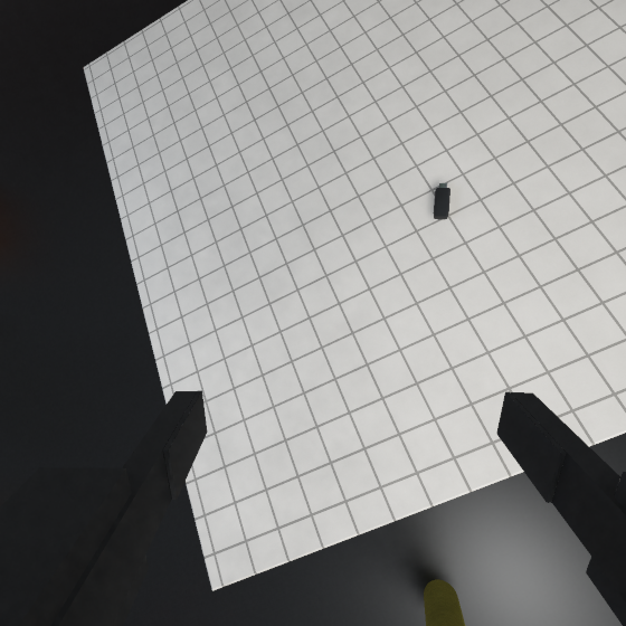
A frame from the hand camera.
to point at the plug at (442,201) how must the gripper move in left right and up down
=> right by 11.8 centimeters; up by 4.7 centimeters
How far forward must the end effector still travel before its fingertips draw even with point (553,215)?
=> 26.6 centimeters
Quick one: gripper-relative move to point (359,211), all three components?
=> right by 3.6 centimeters; up by 3.6 centimeters; forward by 32.0 centimeters
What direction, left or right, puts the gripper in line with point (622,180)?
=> right
